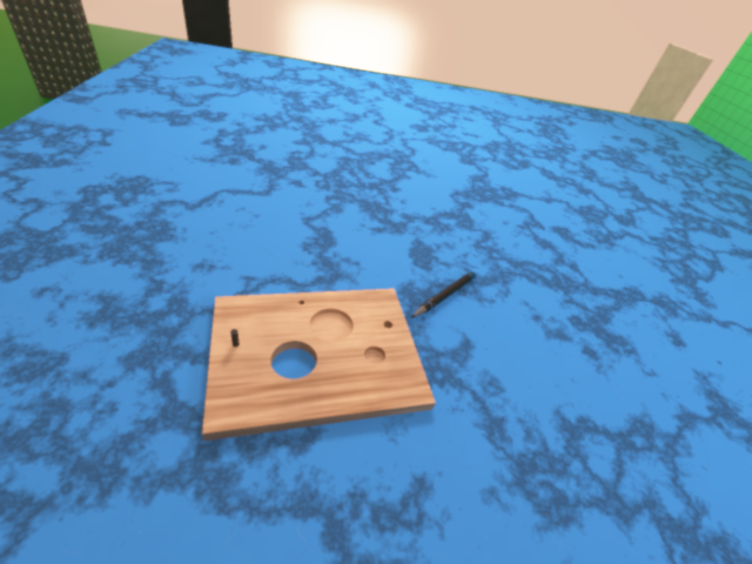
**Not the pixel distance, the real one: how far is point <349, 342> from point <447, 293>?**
~12.0 centimeters

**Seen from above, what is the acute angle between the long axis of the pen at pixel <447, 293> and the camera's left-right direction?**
~45°

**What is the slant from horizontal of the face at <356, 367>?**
~0°

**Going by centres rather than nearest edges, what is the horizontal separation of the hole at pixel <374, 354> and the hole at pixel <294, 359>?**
~6.4 centimeters

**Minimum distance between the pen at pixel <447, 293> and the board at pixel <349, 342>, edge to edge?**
~0.8 centimeters

